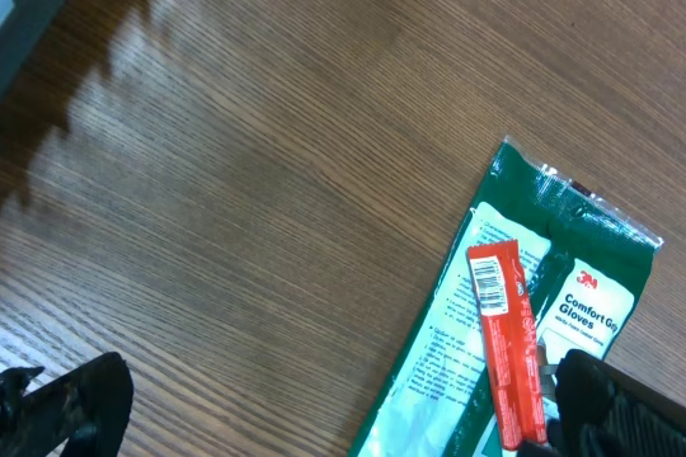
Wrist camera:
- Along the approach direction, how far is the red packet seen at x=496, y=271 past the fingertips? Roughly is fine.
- Looks like 13 centimetres.
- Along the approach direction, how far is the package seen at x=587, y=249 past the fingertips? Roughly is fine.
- Looks like 16 centimetres.
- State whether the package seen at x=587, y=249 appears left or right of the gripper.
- Right, judging by the image.
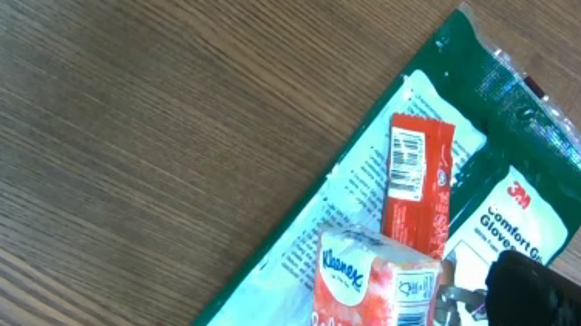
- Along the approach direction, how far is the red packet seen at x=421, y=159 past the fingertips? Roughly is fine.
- Looks like 13 centimetres.
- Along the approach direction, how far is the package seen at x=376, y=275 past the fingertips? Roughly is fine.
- Looks like 7 centimetres.
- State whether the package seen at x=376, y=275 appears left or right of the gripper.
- Right, judging by the image.
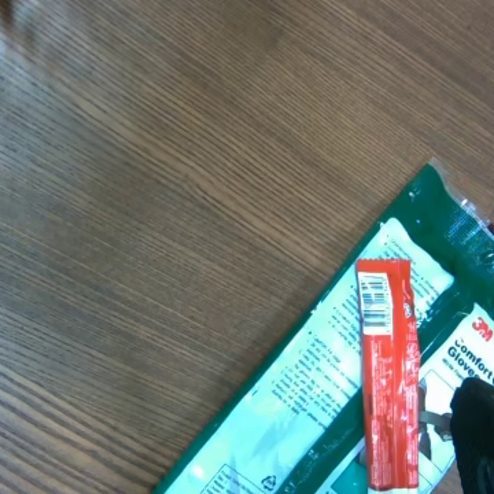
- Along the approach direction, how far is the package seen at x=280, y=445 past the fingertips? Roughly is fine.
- Looks like 9 centimetres.
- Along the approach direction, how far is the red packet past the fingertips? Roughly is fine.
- Looks like 11 centimetres.
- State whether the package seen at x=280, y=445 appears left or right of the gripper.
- Right, judging by the image.
